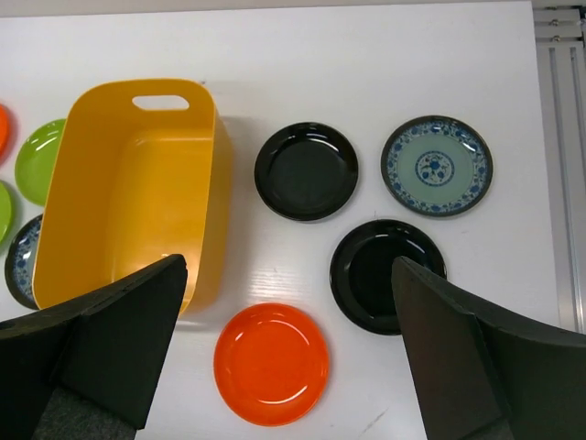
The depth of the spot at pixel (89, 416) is 0.084 m.
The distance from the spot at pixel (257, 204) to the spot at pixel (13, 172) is 0.426 m.
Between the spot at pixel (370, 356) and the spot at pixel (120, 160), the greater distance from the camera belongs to the spot at pixel (120, 160).
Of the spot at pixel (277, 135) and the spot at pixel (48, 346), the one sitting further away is the spot at pixel (277, 135).
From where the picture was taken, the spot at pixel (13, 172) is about 0.594 m away.
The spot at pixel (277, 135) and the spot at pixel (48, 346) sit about 0.489 m from each other.
